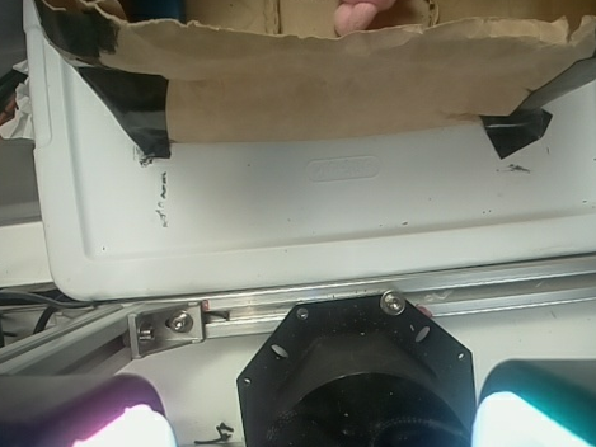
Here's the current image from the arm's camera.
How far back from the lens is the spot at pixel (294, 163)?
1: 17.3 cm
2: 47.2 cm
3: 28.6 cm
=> 3
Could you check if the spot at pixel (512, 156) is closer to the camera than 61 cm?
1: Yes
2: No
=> 1
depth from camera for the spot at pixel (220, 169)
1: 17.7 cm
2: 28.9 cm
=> 2
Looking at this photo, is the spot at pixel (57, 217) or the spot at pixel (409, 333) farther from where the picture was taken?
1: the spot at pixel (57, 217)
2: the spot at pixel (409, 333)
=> 1
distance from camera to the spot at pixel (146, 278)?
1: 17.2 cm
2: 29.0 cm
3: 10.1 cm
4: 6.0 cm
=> 2
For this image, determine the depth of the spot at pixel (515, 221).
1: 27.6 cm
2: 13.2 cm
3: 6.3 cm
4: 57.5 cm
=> 1
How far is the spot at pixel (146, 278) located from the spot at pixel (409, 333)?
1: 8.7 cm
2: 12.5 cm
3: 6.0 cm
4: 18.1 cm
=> 4
